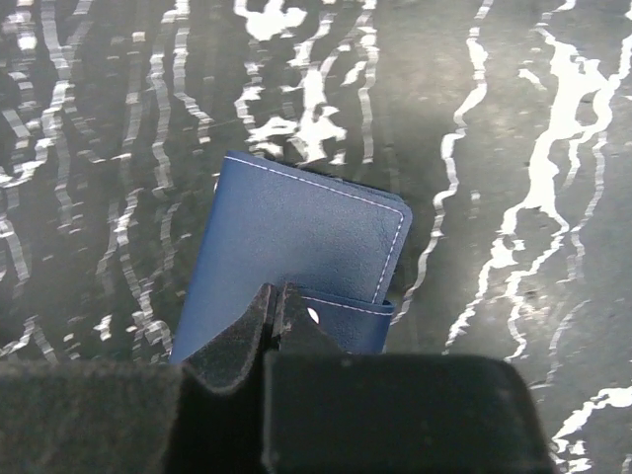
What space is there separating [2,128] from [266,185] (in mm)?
183

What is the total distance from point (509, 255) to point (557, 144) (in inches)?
1.91

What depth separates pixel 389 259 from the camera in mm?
158

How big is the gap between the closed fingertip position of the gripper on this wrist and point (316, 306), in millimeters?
19

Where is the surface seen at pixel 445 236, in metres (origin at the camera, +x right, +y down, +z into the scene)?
(0.057, 0.000, 0.191)

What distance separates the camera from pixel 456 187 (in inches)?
7.31

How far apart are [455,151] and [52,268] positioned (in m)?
0.236

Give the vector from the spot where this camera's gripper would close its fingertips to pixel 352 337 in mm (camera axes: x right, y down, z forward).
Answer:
(27, 19, 13)

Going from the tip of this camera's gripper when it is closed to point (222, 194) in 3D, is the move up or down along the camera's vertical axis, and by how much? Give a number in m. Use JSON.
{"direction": "up", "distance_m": 0.036}

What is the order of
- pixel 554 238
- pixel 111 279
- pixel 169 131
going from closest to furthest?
pixel 554 238 → pixel 169 131 → pixel 111 279

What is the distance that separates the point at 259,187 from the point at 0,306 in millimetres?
226

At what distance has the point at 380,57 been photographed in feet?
0.592

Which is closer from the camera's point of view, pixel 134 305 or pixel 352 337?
pixel 352 337

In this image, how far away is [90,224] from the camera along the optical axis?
23.8 cm

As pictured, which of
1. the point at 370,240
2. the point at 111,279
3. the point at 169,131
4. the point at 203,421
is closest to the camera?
the point at 203,421

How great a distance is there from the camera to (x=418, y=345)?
20.7 cm

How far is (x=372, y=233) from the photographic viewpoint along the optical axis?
158mm

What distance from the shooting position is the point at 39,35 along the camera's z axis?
0.217 metres

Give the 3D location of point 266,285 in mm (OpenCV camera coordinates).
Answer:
(-16, 16, 140)

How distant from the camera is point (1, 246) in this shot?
25.9 cm

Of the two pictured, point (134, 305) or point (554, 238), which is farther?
point (134, 305)

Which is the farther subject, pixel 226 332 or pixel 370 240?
pixel 370 240

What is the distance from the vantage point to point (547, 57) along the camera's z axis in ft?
0.545

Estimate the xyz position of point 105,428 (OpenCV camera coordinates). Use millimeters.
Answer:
(-15, 14, 30)

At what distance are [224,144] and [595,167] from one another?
0.159 m

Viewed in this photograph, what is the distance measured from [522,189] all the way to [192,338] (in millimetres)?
148

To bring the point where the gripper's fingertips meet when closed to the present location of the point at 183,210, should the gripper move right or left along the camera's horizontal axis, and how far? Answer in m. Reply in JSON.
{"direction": "left", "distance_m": 0.056}
